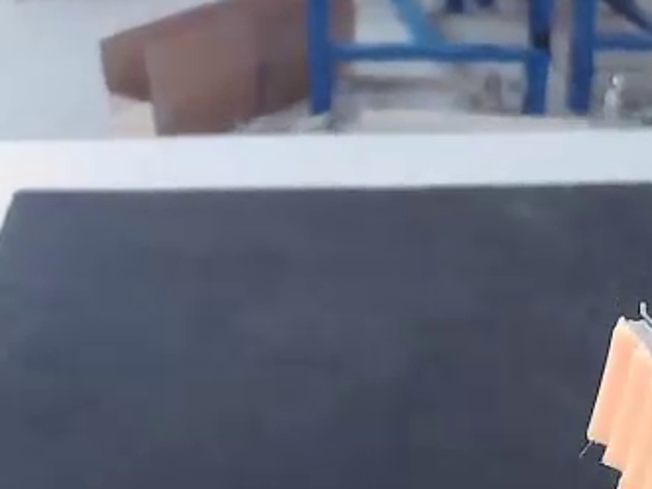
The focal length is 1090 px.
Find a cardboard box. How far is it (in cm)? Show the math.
Pixel: (221, 64)
Opposite edges: (198, 8), (234, 125)
Span in pixels = sqrt((234 - 198)^2 + (125 - 8)^2) = 122 px
True span: about 33.9 cm
Depth = focal length * true span / span in pixels = 1090 * 33.9 / 122 = 302.9 cm
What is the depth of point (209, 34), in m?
2.94
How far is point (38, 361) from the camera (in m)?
0.72
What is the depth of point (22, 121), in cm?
328.8
